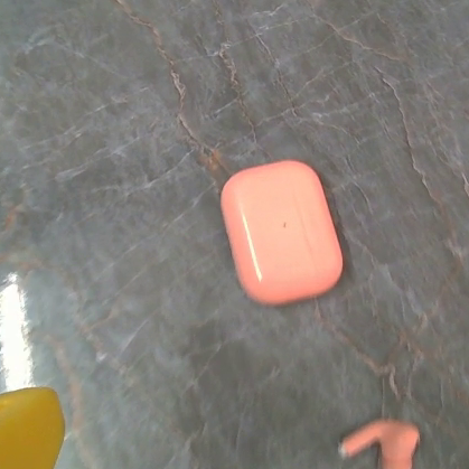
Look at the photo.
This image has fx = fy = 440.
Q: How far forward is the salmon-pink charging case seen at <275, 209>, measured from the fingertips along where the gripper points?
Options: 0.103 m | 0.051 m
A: 0.103 m
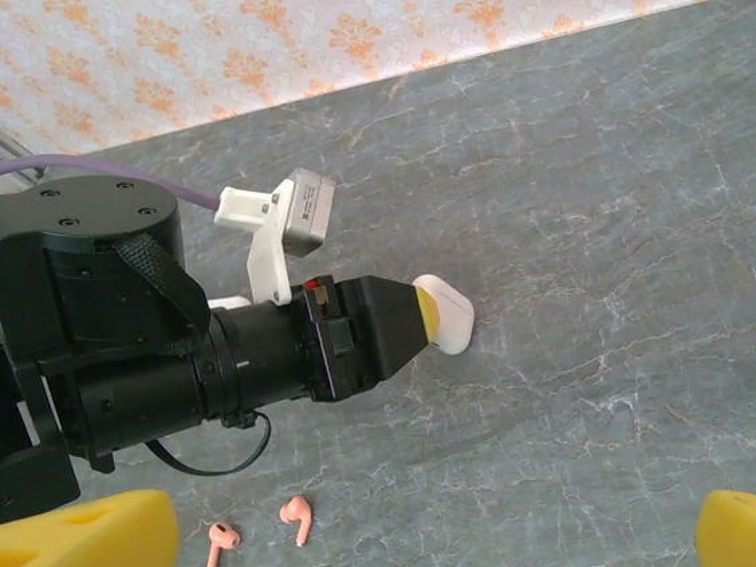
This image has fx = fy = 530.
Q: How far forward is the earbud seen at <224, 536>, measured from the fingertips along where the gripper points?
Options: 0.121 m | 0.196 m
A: 0.196 m
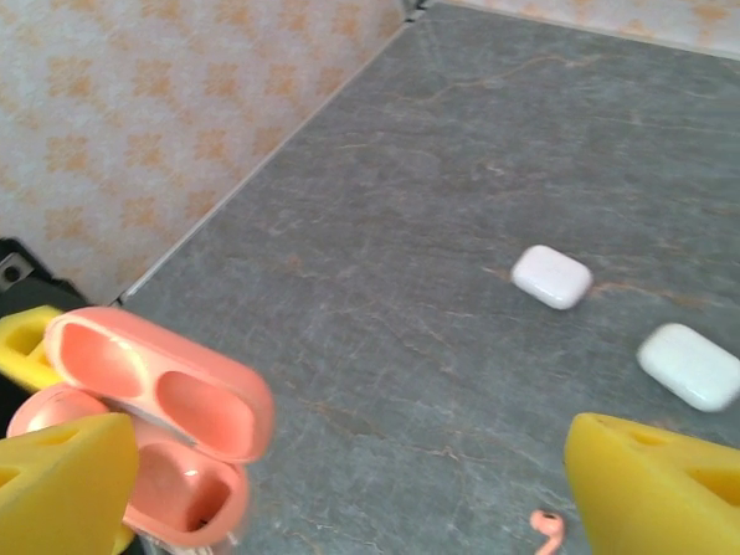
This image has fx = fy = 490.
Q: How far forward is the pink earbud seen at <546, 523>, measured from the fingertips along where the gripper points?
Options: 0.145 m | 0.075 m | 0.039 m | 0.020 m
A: 0.145 m
